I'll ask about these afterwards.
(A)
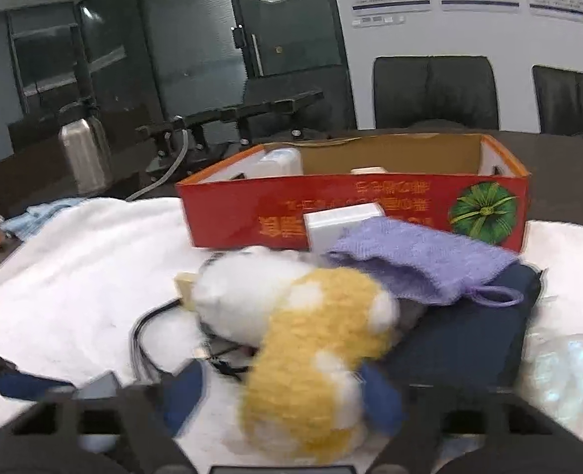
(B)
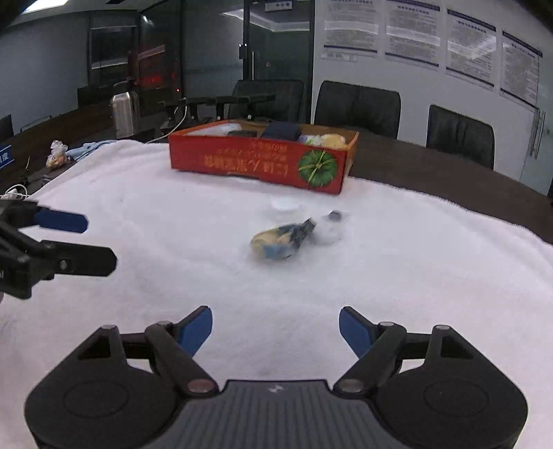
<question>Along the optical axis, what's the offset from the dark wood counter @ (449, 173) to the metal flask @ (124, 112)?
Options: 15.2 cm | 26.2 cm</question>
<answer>26.2 cm</answer>
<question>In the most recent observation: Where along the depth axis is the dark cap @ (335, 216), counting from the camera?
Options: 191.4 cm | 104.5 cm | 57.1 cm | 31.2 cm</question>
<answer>31.2 cm</answer>
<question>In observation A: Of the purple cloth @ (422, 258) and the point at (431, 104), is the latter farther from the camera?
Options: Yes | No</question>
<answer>Yes</answer>
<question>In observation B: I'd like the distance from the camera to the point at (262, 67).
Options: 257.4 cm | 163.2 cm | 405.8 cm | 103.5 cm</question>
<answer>257.4 cm</answer>
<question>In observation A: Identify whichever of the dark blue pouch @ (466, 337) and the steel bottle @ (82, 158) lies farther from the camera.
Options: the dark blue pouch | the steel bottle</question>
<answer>the steel bottle</answer>
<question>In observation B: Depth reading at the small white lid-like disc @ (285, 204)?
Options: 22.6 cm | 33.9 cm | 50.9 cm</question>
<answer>33.9 cm</answer>
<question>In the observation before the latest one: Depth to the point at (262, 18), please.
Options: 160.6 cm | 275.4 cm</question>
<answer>275.4 cm</answer>
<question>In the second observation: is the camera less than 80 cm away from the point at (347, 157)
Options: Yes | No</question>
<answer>Yes</answer>
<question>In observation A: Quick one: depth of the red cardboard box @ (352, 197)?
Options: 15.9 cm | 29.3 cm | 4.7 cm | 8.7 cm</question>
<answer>29.3 cm</answer>
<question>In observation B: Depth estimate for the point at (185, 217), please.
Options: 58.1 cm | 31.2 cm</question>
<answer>31.2 cm</answer>
